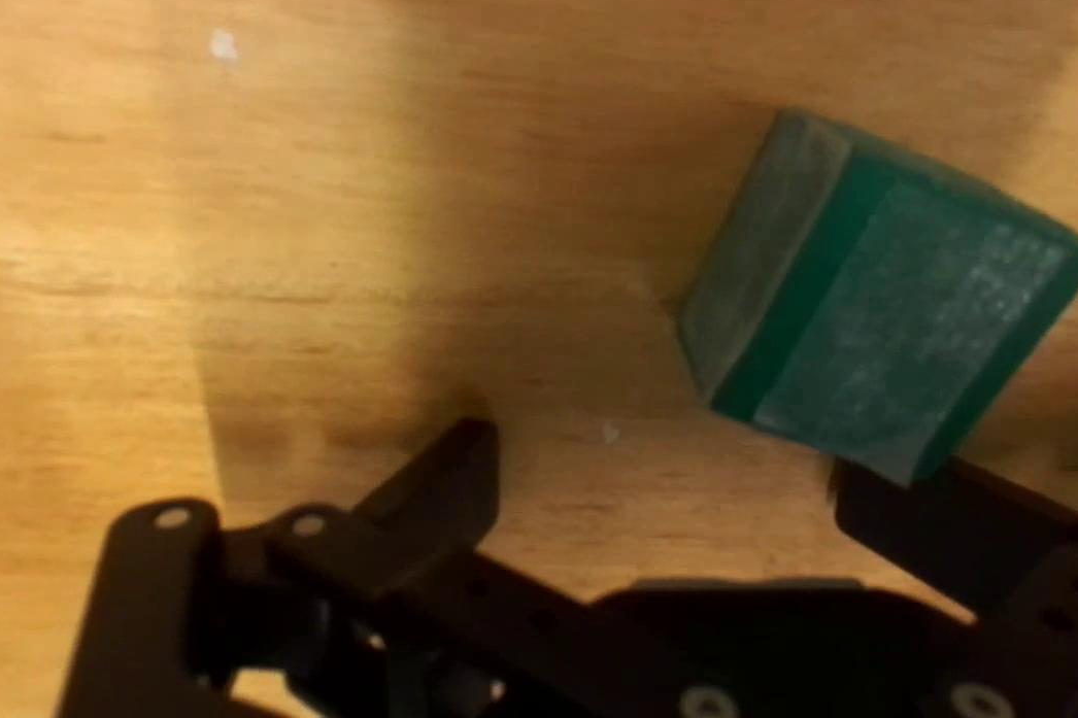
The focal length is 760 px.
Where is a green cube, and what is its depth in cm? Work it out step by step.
Position in the image: (894, 317)
Endpoints: (719, 231), (1009, 378)
Span in pixels = sqrt((1009 - 719)^2 + (378 - 231)^2) = 325 px
True span ≈ 4.4 cm
Distance from the camera = focal length * true span / span in pixels = 760 * 4.4 / 325 = 10.3 cm
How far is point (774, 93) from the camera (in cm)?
11.1
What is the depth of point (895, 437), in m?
0.11
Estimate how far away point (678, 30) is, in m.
0.11
